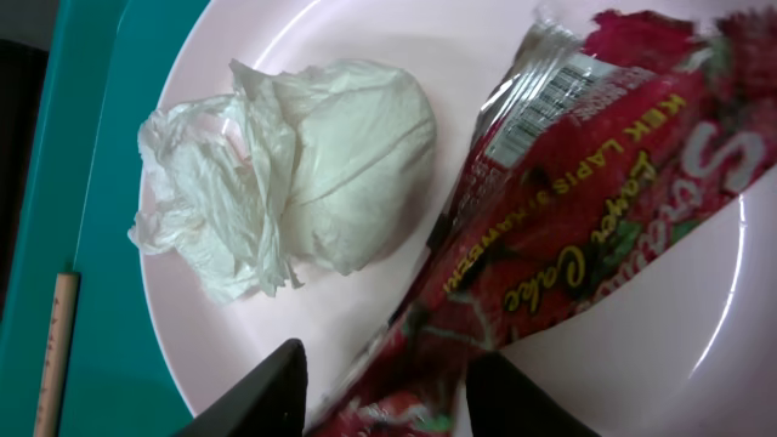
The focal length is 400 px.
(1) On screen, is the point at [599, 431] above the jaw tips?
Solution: no
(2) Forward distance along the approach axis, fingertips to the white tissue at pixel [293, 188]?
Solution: 0.026 m
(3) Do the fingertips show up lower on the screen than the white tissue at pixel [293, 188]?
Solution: yes
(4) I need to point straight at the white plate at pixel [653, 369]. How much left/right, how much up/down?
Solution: right: 0.064 m; down: 0.001 m
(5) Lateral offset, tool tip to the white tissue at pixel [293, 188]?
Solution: left: 0.024 m
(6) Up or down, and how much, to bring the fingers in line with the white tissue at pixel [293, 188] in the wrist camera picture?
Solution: up: 0.035 m
